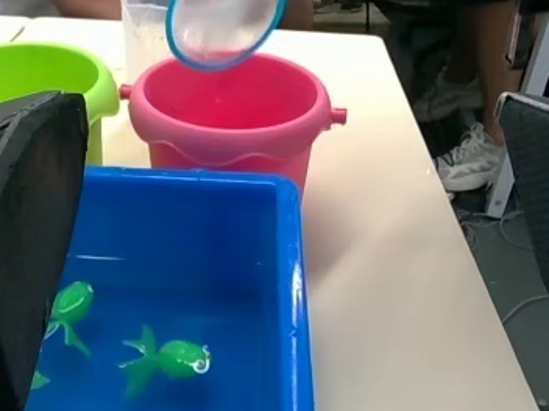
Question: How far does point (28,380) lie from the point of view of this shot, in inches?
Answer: Point (28,380) has a depth from the camera of 2.9 in.

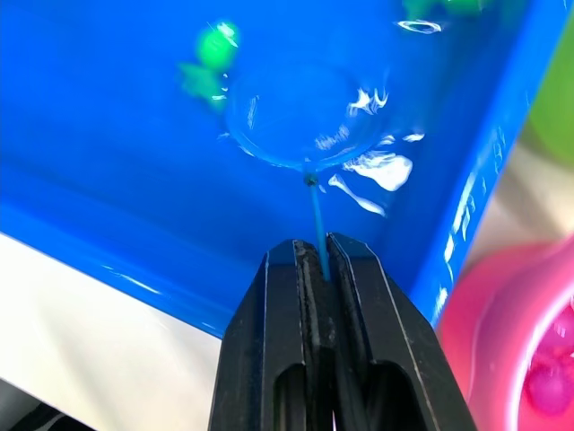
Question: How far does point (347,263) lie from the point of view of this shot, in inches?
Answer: Point (347,263) has a depth from the camera of 2.9 in.

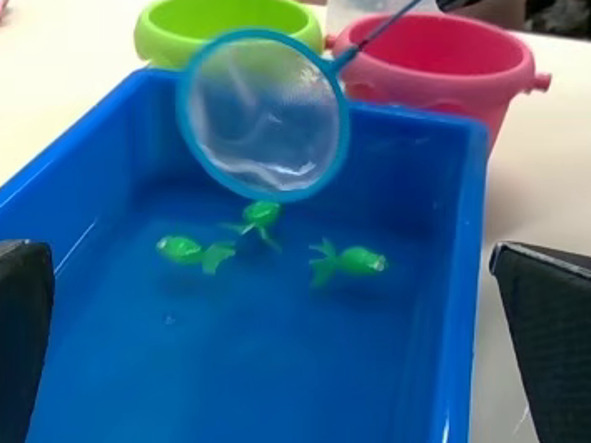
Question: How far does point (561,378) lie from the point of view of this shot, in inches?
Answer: Point (561,378) has a depth from the camera of 3.3 in.

